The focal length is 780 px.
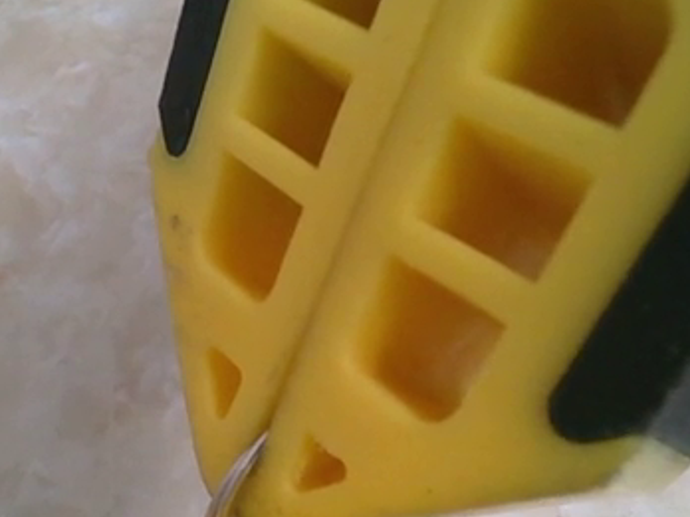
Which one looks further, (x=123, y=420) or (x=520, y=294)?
(x=123, y=420)

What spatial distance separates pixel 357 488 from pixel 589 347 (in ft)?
0.073

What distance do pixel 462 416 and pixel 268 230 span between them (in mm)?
28

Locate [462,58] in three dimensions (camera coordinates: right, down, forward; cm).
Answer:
(0.8, -1.3, 5.4)

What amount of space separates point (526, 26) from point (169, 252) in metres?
0.037

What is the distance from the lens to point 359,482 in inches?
2.42

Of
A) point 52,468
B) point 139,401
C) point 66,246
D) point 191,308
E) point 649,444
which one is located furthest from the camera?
point 66,246

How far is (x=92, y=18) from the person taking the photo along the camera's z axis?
0.441 metres

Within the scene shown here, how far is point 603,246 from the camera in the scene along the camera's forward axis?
4.9cm

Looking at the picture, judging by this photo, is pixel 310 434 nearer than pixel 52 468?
Yes

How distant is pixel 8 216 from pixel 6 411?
10.3 cm

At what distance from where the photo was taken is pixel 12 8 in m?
0.445

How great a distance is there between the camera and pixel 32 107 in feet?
1.264

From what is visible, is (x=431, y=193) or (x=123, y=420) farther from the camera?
(x=123, y=420)

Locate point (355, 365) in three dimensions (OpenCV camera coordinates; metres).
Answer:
(0.001, 0.008, 0.061)

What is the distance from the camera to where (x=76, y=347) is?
290mm

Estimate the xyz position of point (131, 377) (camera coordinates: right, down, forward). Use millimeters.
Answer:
(-79, 44, 282)

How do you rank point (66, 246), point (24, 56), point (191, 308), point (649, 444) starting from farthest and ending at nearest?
1. point (24, 56)
2. point (66, 246)
3. point (191, 308)
4. point (649, 444)

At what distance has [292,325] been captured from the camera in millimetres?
64

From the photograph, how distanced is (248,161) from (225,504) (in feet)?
0.104

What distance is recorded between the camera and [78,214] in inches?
13.25

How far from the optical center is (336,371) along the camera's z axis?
6.2 cm
